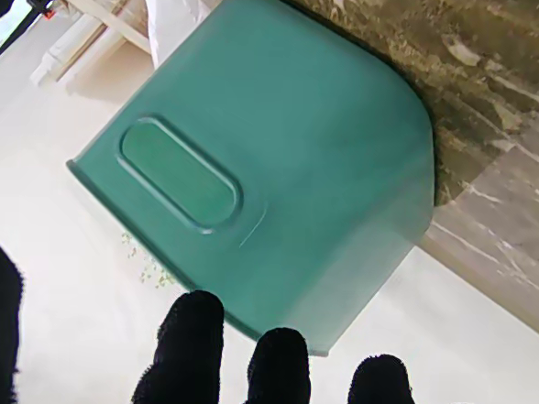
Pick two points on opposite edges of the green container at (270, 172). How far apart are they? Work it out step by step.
True size: about 14.7 cm
Edge pixels: (178, 282), (366, 49)
Size in pixels = sqrt((366 - 178)^2 + (282 - 49)^2) = 299 px
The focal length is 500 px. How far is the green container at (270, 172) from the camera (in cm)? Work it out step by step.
Depth = focal length * true size / size in pixels = 500 * 14.7 / 299 = 24.6 cm
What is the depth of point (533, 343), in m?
0.507
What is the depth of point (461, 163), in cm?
28.9
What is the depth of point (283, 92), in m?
0.249
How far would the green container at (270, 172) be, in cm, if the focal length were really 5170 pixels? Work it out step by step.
Depth = focal length * true size / size in pixels = 5170 * 14.7 / 299 = 254.2 cm
